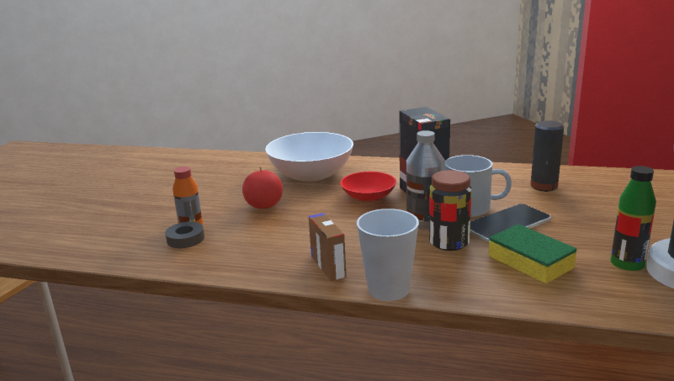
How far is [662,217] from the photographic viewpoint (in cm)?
108.7

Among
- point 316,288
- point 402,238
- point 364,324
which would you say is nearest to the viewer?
point 402,238

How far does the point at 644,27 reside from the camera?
230.9 cm

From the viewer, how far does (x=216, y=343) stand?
7.398 feet

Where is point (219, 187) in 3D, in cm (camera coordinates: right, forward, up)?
(-25.5, 131.2, 0.6)

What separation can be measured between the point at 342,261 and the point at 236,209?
349 millimetres

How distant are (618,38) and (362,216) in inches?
74.96

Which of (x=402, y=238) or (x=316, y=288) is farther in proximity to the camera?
(x=316, y=288)

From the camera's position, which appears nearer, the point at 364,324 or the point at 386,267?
the point at 386,267

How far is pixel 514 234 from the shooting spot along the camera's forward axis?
98.1 cm

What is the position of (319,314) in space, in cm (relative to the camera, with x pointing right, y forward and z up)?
(-7.0, 239.1, -49.1)

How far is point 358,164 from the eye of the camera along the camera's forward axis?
1402mm

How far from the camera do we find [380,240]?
0.83m

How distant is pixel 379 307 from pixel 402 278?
5.6 centimetres

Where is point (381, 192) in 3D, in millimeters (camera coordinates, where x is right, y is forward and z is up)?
(87, 1176, -3)

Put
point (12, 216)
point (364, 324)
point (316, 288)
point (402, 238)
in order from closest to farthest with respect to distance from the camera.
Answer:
point (402, 238) < point (316, 288) < point (12, 216) < point (364, 324)

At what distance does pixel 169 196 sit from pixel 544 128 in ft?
2.54

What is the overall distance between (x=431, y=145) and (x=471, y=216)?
0.561 feet

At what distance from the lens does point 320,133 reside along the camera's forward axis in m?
1.42

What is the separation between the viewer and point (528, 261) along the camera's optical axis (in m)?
0.92

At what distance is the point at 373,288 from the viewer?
0.89 meters

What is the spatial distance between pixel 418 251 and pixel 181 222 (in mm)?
444
